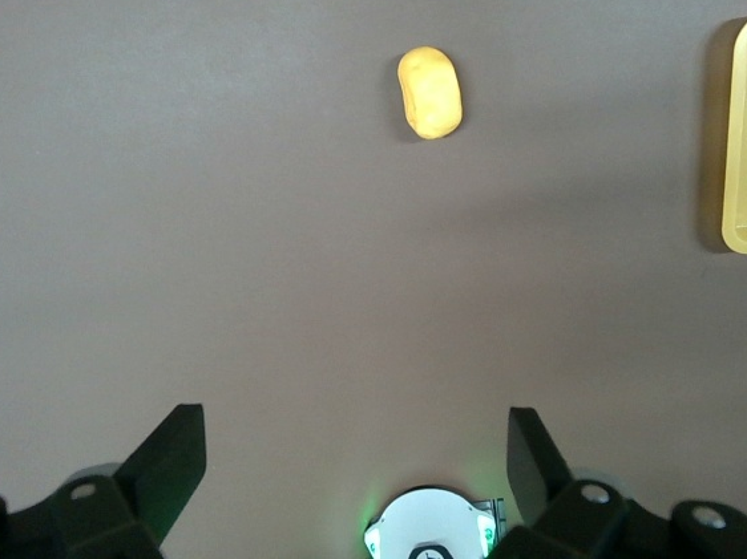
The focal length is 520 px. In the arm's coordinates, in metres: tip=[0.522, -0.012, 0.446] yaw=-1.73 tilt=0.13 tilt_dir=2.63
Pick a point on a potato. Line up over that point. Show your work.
Potato: at (431, 92)
Going straight down, the gripper lands at: (398, 218)
Gap right in the picture ≈ 0.036 m
Gap up in the picture ≈ 0.135 m
Picture right, in the arm's axes = (cos(yaw), sin(yaw)) = (cos(-1.73), sin(-1.73)) = (-0.159, -0.987)
Picture up, in the arm's axes = (-sin(yaw), cos(yaw)) = (0.987, -0.159)
Move = gap right * picture right + gap up * picture up = 0.036 * (-0.159, -0.987) + 0.135 * (0.987, -0.159) = (0.128, -0.057) m
New position = tip + move = (0.522, -0.012) + (0.128, -0.057) = (0.650, -0.069) m
Length of the move = sqrt(0.128^2 + (-0.057)^2) = 0.140 m
Lined up already (within 0.02 m)? 0.140 >= 0.02, so no
